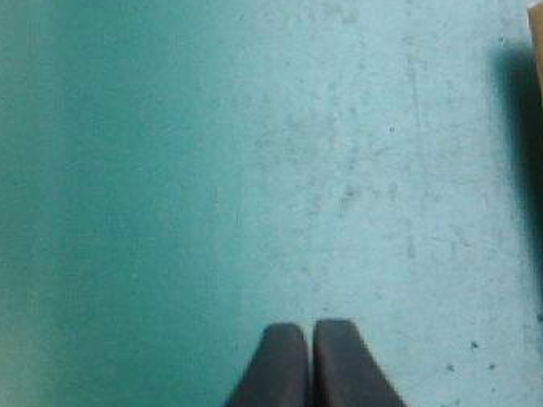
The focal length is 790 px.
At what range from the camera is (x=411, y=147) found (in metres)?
0.331

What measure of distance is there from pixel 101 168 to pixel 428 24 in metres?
0.153

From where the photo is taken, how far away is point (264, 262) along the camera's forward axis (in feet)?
1.045

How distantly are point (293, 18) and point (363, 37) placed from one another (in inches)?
1.24

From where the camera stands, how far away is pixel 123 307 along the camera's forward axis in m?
0.313

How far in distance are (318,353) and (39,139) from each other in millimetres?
246

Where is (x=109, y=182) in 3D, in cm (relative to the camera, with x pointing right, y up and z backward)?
(-6.5, 0.9, -32.2)

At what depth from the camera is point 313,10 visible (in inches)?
13.36

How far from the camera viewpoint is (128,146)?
0.325m

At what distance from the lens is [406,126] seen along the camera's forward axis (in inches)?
13.07

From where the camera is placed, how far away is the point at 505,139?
1.093 feet

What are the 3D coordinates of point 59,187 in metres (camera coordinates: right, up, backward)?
(-0.085, 0.007, -0.322)

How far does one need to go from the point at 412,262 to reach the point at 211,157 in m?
0.093

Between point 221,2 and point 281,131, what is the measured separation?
0.063 m

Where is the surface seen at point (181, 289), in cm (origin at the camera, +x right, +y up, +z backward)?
(-3.6, -3.4, -31.5)

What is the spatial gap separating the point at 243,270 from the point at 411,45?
12.1 cm

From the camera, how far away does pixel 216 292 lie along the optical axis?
1.036ft

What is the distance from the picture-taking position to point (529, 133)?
334 millimetres
